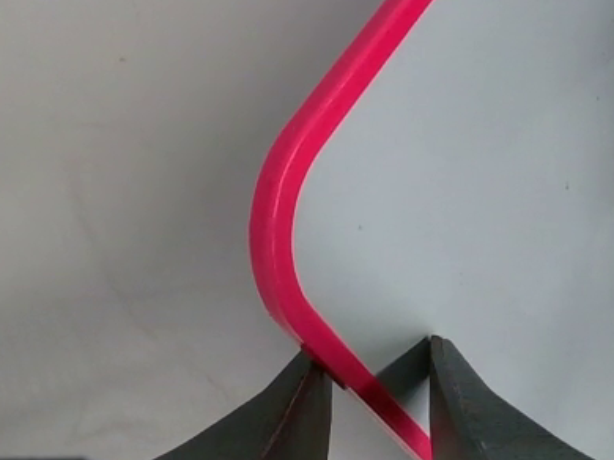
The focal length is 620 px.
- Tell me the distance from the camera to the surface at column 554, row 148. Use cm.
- 17.8cm
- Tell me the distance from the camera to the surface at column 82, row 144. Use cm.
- 29.0cm
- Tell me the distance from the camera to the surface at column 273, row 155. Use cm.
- 11.7cm
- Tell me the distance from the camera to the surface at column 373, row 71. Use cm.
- 12.5cm
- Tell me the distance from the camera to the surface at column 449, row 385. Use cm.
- 10.7cm
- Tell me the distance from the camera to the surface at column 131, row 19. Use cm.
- 30.7cm
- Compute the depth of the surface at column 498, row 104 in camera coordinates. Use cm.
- 15.6cm
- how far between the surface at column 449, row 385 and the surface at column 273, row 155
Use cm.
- 5.3cm
